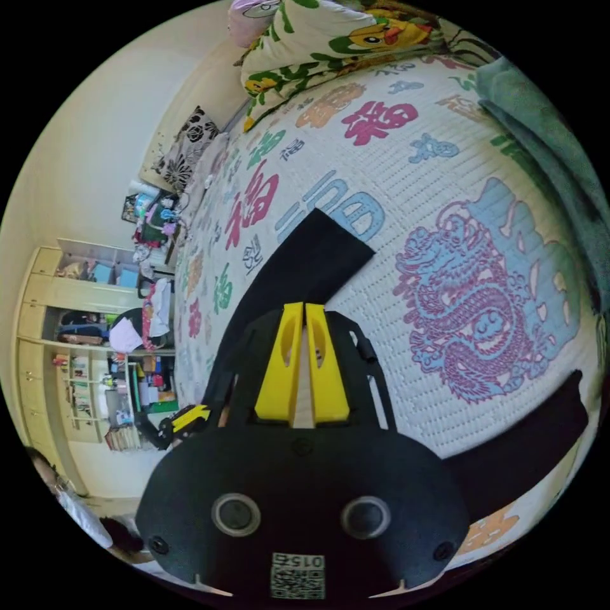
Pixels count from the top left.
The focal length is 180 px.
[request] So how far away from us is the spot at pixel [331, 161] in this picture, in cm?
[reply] It's 22.5 cm away.
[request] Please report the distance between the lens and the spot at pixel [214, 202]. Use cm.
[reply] It's 62.8 cm away.
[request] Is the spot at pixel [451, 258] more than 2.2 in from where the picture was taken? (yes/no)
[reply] yes
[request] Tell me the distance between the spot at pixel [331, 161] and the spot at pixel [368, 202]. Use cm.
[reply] Roughly 12.1 cm in a straight line.
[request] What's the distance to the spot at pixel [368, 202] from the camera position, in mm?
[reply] Approximately 181 mm.
